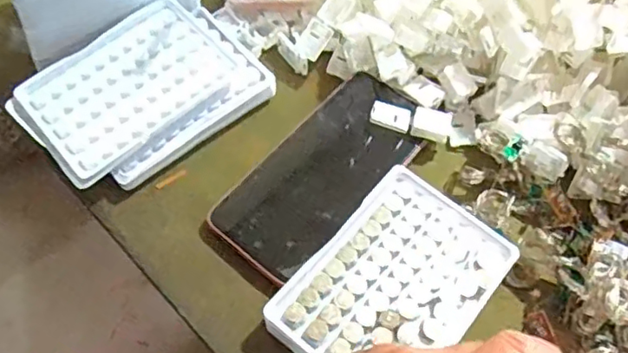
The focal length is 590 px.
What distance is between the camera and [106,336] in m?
1.063

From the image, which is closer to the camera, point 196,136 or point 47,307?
point 196,136

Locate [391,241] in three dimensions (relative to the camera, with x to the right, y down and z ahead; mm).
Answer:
(47, 40, 356)

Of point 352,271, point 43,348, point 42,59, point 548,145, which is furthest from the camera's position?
point 43,348

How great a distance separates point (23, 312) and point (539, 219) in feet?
3.128

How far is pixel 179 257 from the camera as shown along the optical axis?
1.252 ft

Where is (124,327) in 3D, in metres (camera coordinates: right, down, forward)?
(-0.341, 0.272, 1.072)

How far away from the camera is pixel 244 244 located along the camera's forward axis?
37.5 cm

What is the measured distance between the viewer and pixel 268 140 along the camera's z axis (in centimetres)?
41.1

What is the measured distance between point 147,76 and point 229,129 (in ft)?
0.219

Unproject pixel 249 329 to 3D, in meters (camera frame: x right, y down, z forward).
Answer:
(-0.039, 0.092, 0.358)

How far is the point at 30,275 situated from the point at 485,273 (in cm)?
98.0

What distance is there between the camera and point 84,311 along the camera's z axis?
3.503ft

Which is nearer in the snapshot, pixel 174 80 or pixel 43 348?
pixel 174 80

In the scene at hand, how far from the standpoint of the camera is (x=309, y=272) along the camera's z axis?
345mm

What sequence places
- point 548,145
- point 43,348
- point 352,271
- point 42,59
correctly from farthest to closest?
point 43,348, point 42,59, point 548,145, point 352,271

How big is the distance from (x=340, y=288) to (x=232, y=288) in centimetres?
7.3

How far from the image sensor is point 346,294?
1.110 feet

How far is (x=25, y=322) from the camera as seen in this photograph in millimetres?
1042

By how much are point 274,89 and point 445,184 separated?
141 millimetres

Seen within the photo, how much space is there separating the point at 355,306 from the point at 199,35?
225 millimetres

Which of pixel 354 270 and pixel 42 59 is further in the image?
pixel 42 59

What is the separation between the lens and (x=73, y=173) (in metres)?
0.377
